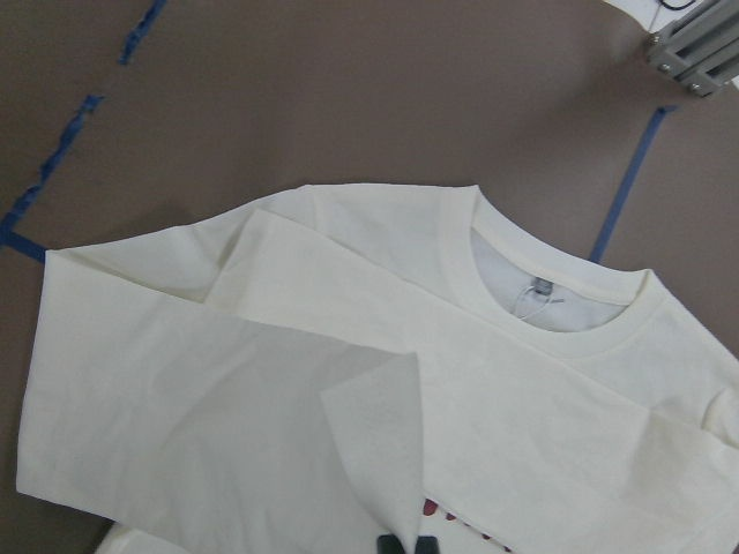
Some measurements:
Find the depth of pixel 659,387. 43.9cm
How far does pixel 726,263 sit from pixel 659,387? 12.8cm
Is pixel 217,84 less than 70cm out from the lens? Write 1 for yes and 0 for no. 1
